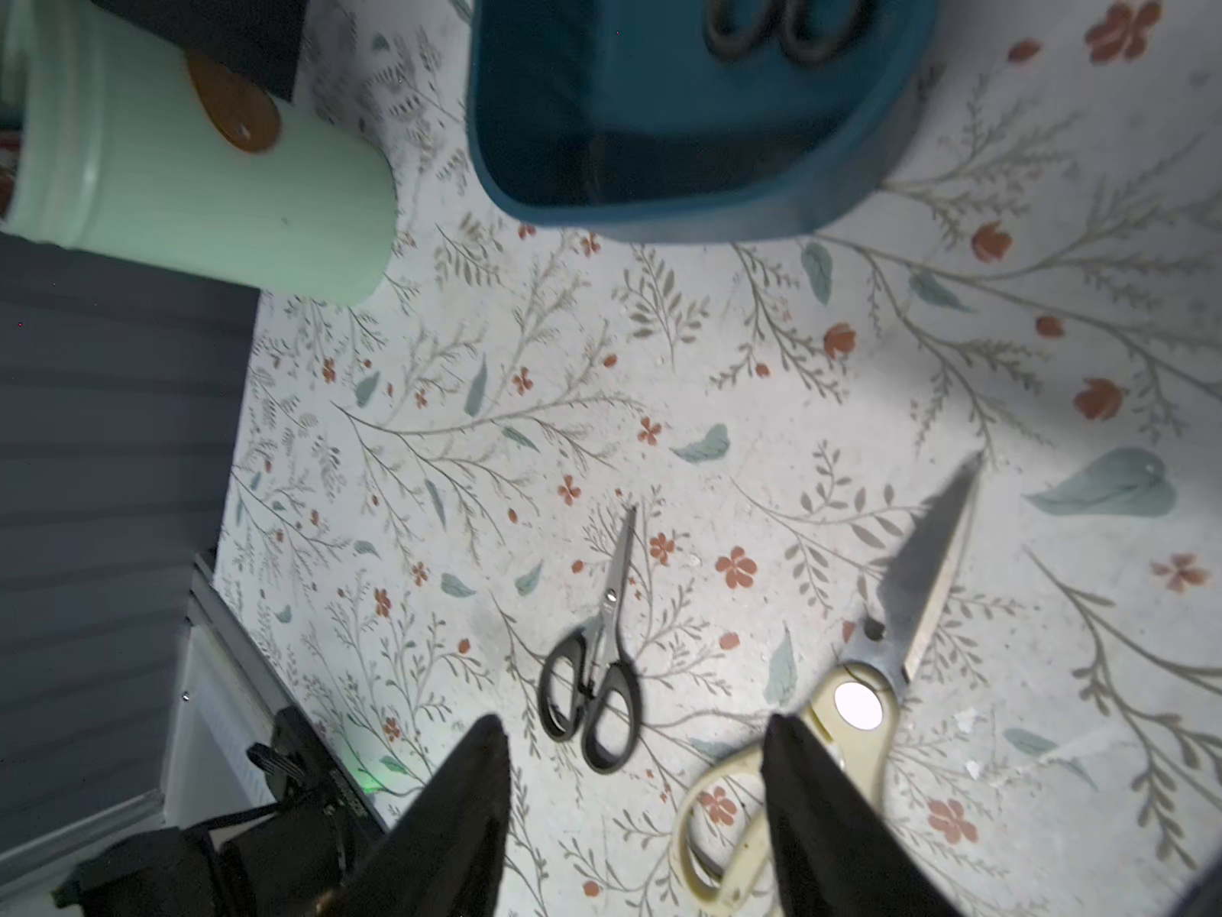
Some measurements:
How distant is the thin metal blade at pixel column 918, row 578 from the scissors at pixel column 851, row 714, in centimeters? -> 5.1 cm
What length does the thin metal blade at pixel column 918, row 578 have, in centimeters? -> 7.7 cm
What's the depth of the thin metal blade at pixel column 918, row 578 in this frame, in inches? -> 6.8 in
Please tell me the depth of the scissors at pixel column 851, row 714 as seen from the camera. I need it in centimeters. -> 18.0 cm
